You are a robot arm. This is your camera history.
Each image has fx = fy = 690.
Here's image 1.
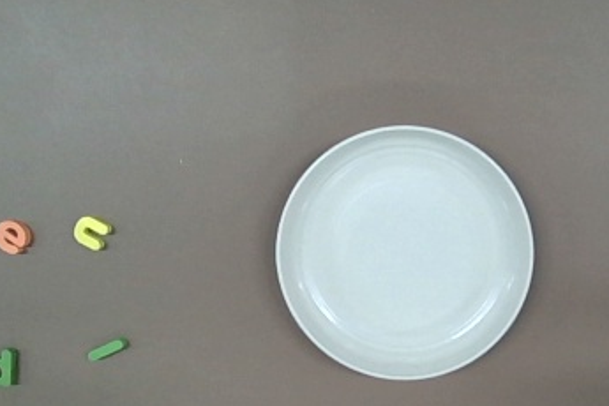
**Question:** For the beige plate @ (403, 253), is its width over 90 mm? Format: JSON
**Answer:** {"answer": true}

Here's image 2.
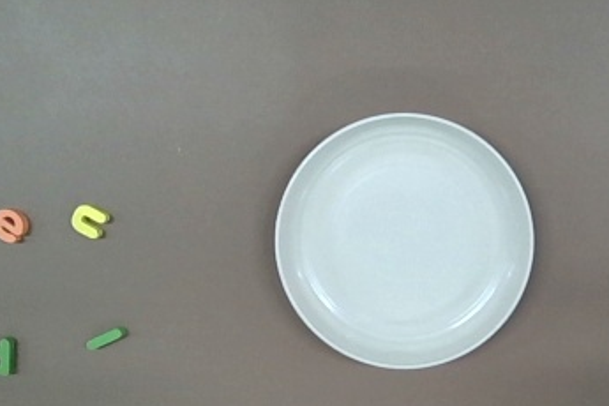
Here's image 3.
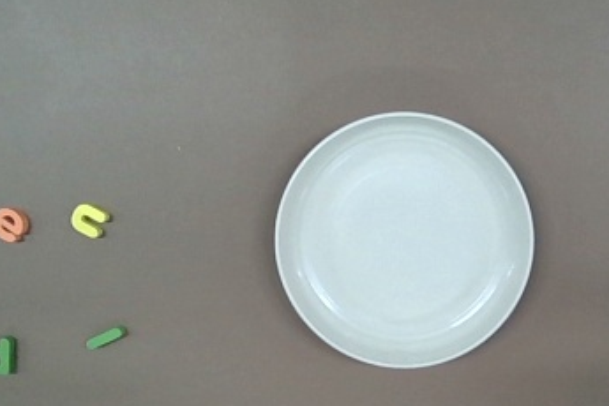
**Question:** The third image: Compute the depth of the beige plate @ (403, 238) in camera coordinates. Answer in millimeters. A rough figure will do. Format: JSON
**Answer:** {"answer_mm": 544}

